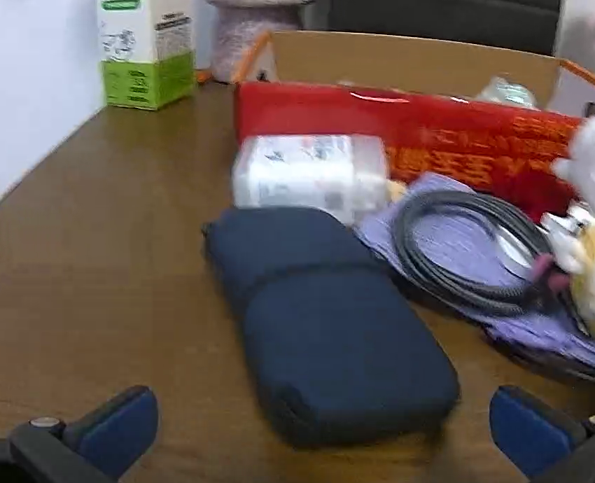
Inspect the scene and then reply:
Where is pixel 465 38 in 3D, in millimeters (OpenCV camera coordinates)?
(180, -222, 518)

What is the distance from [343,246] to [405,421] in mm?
91

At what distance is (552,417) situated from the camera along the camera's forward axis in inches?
4.13

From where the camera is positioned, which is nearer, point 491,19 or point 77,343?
point 77,343

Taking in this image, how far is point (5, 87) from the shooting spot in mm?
703

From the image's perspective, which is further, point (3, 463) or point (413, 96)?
point (413, 96)

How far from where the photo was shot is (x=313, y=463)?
0.17 metres

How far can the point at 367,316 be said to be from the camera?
193 millimetres

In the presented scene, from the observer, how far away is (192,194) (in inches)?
13.44

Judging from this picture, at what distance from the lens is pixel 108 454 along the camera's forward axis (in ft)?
0.36

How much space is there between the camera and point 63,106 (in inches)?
28.19

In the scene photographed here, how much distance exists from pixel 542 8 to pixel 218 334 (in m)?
0.49

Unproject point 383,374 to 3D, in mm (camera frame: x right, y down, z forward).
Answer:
(29, 44, 170)

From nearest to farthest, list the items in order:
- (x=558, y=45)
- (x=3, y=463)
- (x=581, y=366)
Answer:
(x=3, y=463) < (x=581, y=366) < (x=558, y=45)

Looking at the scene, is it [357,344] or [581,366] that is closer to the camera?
[357,344]

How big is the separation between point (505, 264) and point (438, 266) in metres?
0.05

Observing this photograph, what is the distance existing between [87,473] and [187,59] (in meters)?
0.49

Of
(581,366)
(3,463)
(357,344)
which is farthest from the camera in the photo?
(581,366)

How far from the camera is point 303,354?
17.5 cm

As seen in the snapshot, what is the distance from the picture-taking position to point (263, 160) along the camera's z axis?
0.29 meters

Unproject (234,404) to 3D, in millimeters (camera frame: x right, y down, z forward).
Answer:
(-25, 63, 194)

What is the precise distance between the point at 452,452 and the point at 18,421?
169 millimetres

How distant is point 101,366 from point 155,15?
35.9cm
